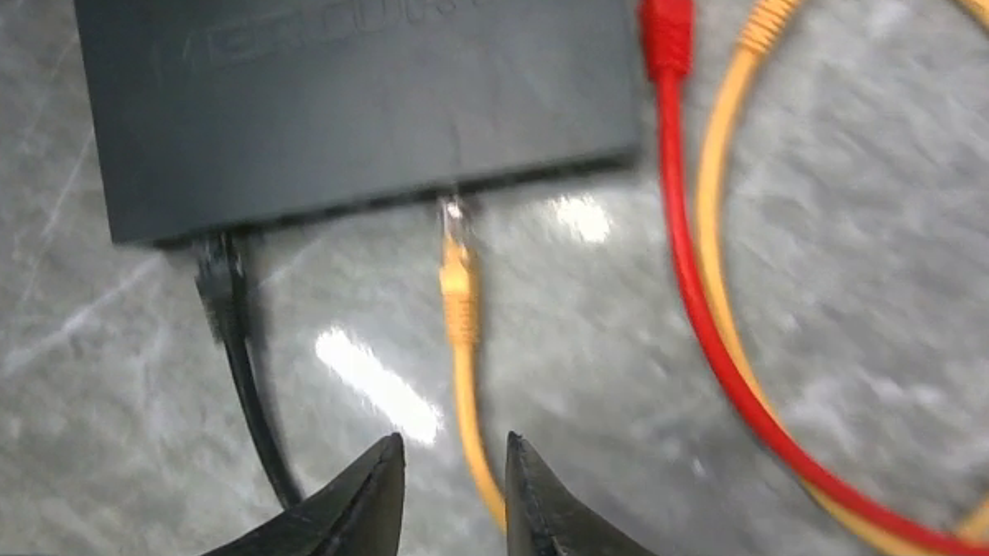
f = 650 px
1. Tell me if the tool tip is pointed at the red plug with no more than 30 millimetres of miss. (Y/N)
N
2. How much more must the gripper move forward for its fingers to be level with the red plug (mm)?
103
